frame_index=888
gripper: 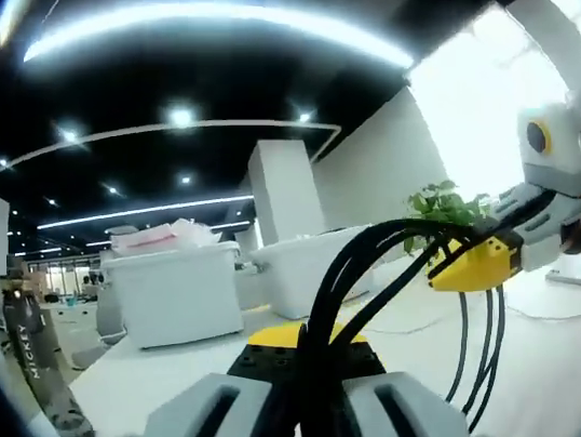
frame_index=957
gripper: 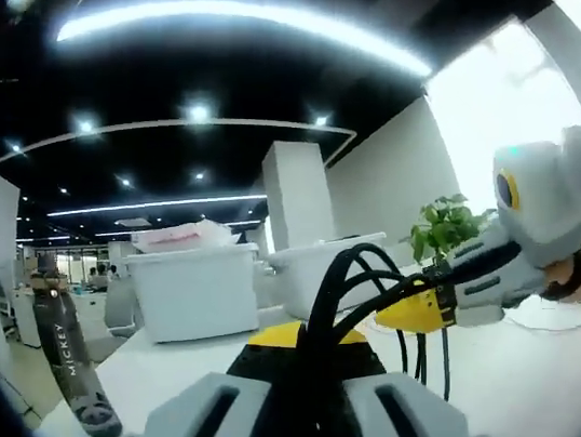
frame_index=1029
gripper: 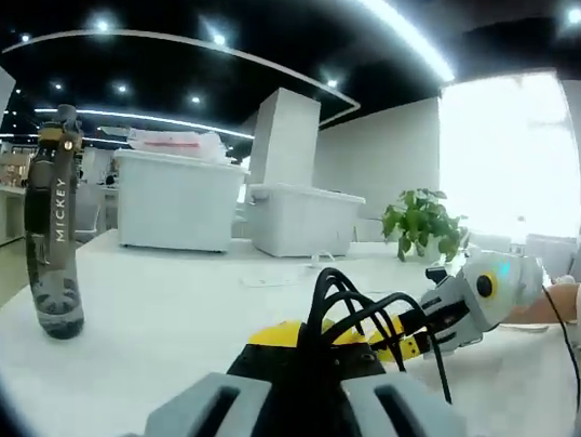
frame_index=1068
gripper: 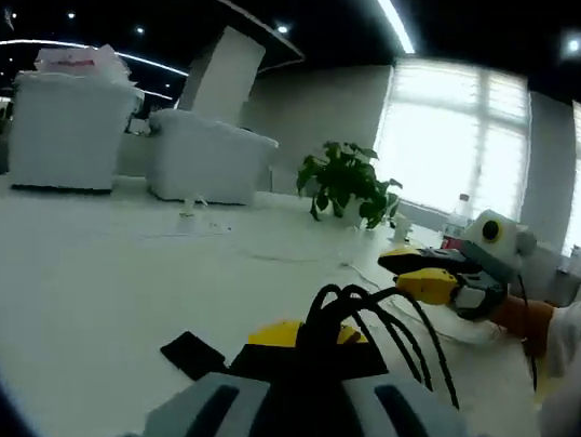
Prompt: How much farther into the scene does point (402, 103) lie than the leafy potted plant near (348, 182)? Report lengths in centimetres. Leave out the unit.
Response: 141

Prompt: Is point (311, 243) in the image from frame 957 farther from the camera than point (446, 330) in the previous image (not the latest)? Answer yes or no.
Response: yes

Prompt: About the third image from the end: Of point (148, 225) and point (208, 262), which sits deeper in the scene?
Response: point (148, 225)

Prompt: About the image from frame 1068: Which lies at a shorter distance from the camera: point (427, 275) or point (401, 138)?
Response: point (427, 275)

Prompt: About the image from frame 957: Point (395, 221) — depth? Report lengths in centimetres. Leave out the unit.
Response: 307

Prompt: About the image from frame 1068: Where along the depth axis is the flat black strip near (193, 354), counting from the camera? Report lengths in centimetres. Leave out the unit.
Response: 15

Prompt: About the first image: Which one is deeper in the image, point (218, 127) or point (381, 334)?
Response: point (218, 127)

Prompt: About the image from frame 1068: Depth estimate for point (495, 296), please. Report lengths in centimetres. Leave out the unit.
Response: 14

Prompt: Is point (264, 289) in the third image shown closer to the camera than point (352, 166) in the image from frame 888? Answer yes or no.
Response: yes

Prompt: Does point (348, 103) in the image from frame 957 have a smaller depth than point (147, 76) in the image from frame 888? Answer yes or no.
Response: no

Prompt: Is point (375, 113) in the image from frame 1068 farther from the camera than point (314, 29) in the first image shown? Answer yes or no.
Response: yes

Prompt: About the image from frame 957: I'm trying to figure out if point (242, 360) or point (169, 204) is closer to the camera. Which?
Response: point (242, 360)

